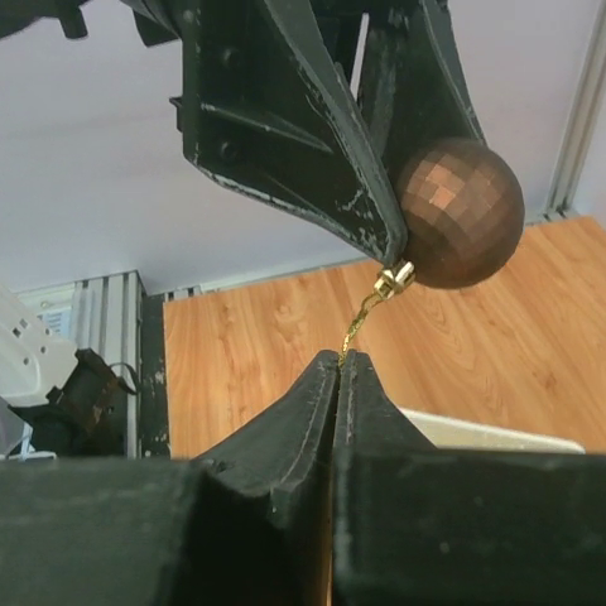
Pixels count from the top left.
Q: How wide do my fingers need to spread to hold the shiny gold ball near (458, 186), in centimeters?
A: 3.5 centimeters
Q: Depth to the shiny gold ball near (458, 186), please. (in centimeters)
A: 15.4 centimeters
